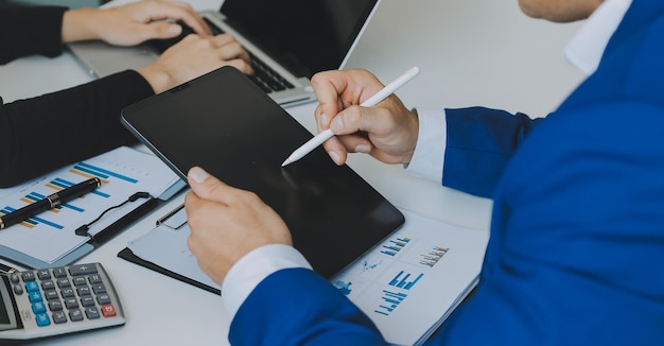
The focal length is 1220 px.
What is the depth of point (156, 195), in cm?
126.9
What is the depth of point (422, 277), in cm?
117.6
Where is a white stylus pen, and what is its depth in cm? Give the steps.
Location: (364, 104)
Edge pixels: (281, 166), (418, 68)
Size in pixels = sqrt((418 - 281)**2 + (166 - 68)**2) = 168 px
True size ~ 17.0 cm
Depth = focal length * true size / size in pixels = 1220 * 17.0 / 168 = 123.5 cm
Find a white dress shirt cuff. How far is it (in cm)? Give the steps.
Location: (257, 272)
Edge pixels: (222, 297), (293, 247)
Size in pixels = sqrt((293 - 222)**2 + (297 - 247)**2) = 87 px
True size ~ 7.5 cm
Depth = focal length * true size / size in pixels = 1220 * 7.5 / 87 = 105.2 cm
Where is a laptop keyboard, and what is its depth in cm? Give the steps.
Location: (257, 64)
Edge pixels: (151, 39), (294, 86)
Size in pixels = sqrt((294 - 151)**2 + (86 - 39)**2) = 151 px
True size ~ 18.8 cm
Depth = focal length * true size / size in pixels = 1220 * 18.8 / 151 = 151.9 cm
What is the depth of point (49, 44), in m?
1.54
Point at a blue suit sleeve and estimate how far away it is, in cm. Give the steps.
Location: (481, 146)
Edge pixels: (451, 187), (507, 113)
Size in pixels = sqrt((507 - 451)**2 + (187 - 113)**2) = 93 px
True size ~ 10.1 cm
Depth = focal length * true size / size in pixels = 1220 * 10.1 / 93 = 132.5 cm
